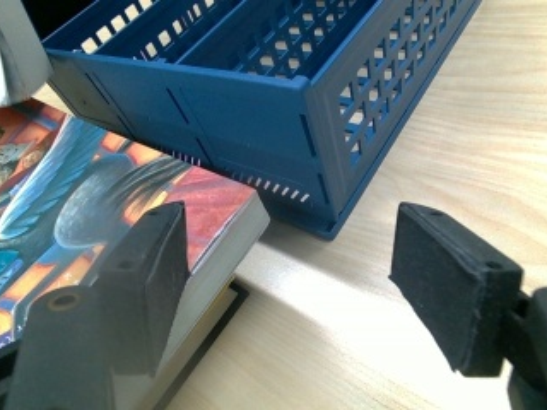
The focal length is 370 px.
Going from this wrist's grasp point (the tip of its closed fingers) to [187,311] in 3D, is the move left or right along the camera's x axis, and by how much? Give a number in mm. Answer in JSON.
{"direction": "left", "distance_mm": 32}

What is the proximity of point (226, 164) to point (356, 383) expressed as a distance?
0.408 feet

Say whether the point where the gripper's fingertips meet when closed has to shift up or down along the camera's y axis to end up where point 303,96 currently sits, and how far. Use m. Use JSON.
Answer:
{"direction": "up", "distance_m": 0.046}

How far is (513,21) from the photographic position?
27.1 cm

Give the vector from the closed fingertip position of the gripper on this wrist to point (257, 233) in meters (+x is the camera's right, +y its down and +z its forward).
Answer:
(-0.010, 0.005, 0.033)

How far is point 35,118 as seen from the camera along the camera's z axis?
0.224 meters

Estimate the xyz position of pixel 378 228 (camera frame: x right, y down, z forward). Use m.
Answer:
(0.055, 0.012, 0.199)

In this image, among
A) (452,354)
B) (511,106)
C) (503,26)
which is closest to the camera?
(452,354)

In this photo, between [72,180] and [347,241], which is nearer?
[72,180]

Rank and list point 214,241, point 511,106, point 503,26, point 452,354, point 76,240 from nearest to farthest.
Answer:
point 452,354 → point 214,241 → point 76,240 → point 511,106 → point 503,26

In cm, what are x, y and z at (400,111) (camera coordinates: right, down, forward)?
(7.8, -5.8, 23.2)

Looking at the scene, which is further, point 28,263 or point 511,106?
point 511,106

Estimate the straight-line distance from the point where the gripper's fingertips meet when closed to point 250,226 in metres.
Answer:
0.031

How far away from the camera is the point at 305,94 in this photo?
0.135 meters

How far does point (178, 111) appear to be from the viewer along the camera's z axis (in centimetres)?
18.8

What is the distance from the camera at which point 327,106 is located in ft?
0.499

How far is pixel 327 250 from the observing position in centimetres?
20.0

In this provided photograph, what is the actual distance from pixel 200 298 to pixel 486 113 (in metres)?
0.200

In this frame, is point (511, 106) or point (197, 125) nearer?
point (197, 125)

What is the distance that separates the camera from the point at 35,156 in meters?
0.202

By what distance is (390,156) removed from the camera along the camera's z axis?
22.6 centimetres

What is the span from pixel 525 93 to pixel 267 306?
19.8cm

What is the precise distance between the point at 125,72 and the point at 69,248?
0.308 ft

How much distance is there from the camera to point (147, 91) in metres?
0.189

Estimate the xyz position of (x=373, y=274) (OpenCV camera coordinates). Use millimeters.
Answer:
(49, 34, 185)

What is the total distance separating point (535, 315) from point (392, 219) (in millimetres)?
140

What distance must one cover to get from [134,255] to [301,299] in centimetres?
12.8
